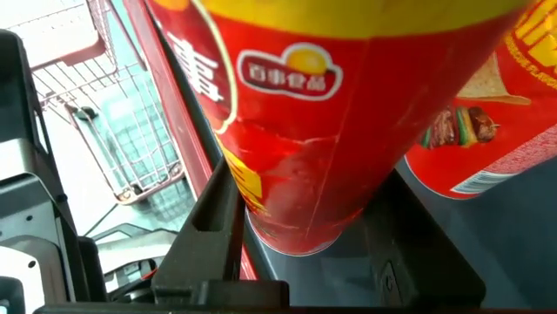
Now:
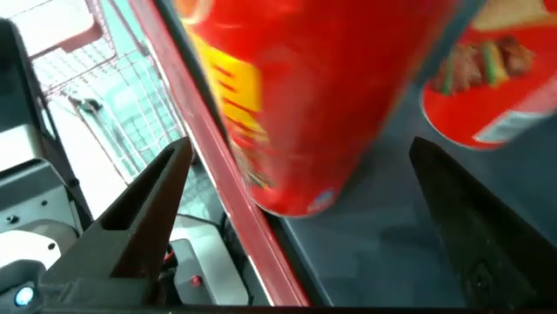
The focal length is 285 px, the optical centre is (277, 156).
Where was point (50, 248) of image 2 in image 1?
[30, 266]
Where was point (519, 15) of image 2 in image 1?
[485, 90]
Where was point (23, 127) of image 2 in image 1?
[17, 141]
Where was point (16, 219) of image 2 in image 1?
[1, 233]
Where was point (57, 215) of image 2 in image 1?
[40, 232]
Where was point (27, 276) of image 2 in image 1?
[2, 294]
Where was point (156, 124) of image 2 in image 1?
[150, 137]
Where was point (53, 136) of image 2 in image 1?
[46, 150]
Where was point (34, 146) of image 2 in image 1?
[26, 160]
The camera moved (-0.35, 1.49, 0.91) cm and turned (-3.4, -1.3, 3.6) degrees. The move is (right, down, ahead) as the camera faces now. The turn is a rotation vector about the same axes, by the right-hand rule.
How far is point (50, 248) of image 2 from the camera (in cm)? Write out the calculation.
Match in image 1: (30, 266)
Lens distortion: small
Corrected for the turn = (30, 266) rotated by (3.4, 1.3, -3.6) degrees = (53, 259)
Disparity in y = 259 - 248 = 11 px
Pixels from centre = 259 - 156 = 103 px
Depth = (focal length * move down - pixels from centre * move ahead) / disparity = (285 * 1.49 - 103 * 0.91) / 11 = (424.65 - 93.73) / 11 = 330.92 / 11 = 30.1 cm
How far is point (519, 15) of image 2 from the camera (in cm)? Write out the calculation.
Match in image 1: (485, 90)
Lens distortion: small
Corrected for the turn = (485, 90) rotated by (3.4, 1.3, -3.6) degrees = (494, 57)
Disparity in y = 57 - 15 = 42 px
Pixels from centre = 57 - 156 = -99 px
Depth = (focal length * move down - pixels from centre * move ahead) / disparity = (285 * 1.49 - (-99) * 0.91) / 42 = (424.65 - (-90.09)) / 42 = 514.74 / 42 = 12.3 cm
